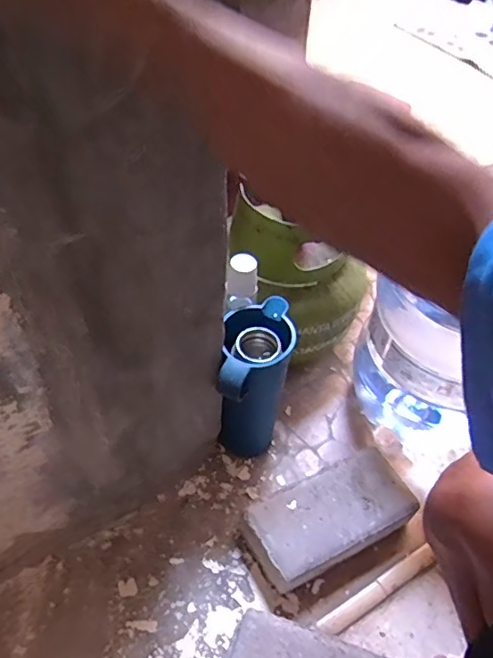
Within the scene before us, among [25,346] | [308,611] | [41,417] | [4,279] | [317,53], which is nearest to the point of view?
[4,279]

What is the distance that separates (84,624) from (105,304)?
0.416 m

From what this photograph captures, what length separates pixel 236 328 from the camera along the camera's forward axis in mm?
656

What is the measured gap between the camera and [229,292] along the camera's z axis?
2.214 ft

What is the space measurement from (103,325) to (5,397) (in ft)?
0.326

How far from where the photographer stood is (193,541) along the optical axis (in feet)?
2.271

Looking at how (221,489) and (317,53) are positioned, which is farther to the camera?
(317,53)

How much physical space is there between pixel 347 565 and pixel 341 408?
25.2cm

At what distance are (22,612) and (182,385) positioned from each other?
33.7cm

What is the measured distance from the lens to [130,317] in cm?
46.0

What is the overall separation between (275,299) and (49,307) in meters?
0.315

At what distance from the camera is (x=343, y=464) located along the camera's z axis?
71.7cm

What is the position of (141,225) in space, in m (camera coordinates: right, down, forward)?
(-0.077, -0.075, 0.406)

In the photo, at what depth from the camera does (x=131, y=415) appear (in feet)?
1.858

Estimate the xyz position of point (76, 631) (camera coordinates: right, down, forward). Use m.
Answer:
(-0.199, 0.354, 0.608)

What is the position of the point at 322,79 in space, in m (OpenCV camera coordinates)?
(0.033, -0.108, 0.247)

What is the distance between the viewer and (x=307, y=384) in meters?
0.887

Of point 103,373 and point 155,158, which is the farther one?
point 103,373

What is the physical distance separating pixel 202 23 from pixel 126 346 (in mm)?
304

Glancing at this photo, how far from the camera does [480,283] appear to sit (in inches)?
9.68

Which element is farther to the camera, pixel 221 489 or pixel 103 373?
pixel 221 489

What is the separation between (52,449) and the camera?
530 mm

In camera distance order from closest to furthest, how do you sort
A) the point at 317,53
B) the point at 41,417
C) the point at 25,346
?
1. the point at 25,346
2. the point at 41,417
3. the point at 317,53
